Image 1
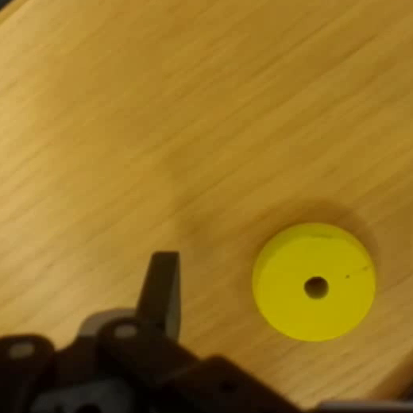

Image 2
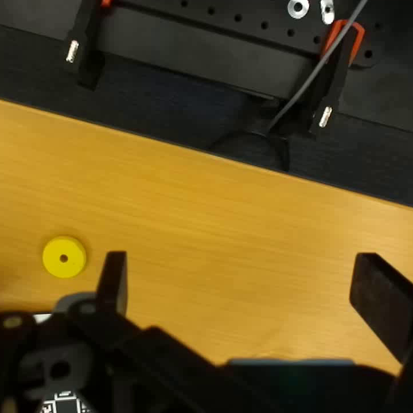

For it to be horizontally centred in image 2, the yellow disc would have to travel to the right.
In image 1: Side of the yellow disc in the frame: right.
